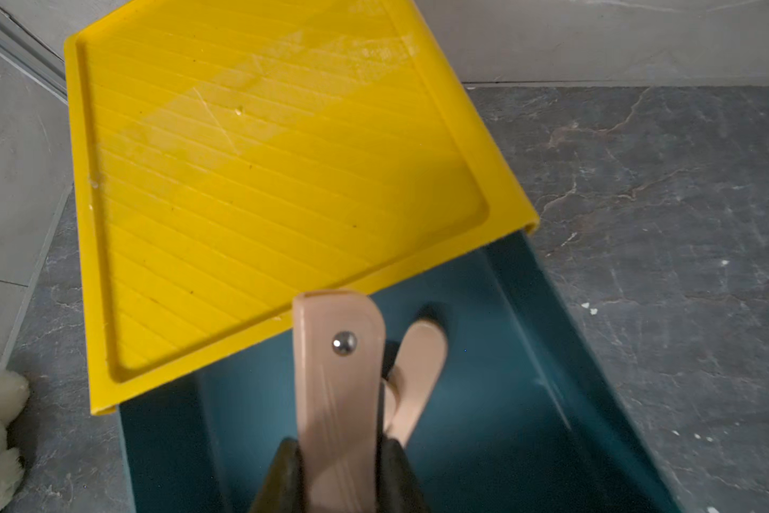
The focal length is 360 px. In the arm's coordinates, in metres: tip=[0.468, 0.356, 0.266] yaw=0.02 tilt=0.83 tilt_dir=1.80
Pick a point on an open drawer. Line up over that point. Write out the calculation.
Open drawer: pixel (545, 400)
Where the gripper would land: (347, 454)
Gap right in the image ≈ 0.073 m
Gap up in the image ≈ 0.012 m
Image right, in the arm's axes = (cos(yaw), sin(yaw)) = (cos(0.02), sin(0.02)) = (1.000, 0.020)
Image up, in the arm's axes = (-sin(yaw), cos(yaw)) = (-0.020, 1.000)
Move = gap right · image right + gap up · image up = 0.073 · (1.000, 0.020) + 0.012 · (-0.020, 1.000) = (0.073, 0.013) m
Goal = tip + move = (0.468, 0.356) + (0.073, 0.013) = (0.541, 0.369) m
Length of the move = √(0.073² + 0.013²) = 0.074 m
Already lined up (within 0.02 m)? 0.074 ≥ 0.02, so no
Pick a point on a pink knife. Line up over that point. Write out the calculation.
Pink knife: pixel (334, 372)
Where the gripper would land: (347, 454)
Gap right in the image ≈ 0.001 m
Gap up in the image ≈ 0.019 m
Image right, in the arm's axes = (cos(yaw), sin(yaw)) = (cos(0.02), sin(0.02)) = (1.000, 0.020)
Image up, in the arm's axes = (-sin(yaw), cos(yaw)) = (-0.020, 1.000)
Move = gap right · image right + gap up · image up = 0.001 · (1.000, 0.020) + 0.019 · (-0.020, 1.000) = (0.001, 0.019) m
Goal = tip + move = (0.468, 0.356) + (0.001, 0.019) = (0.469, 0.375) m
Length of the move = √(0.001² + 0.019²) = 0.019 m
Already lined up (within 0.02 m)? 0.019 < 0.02, so yes
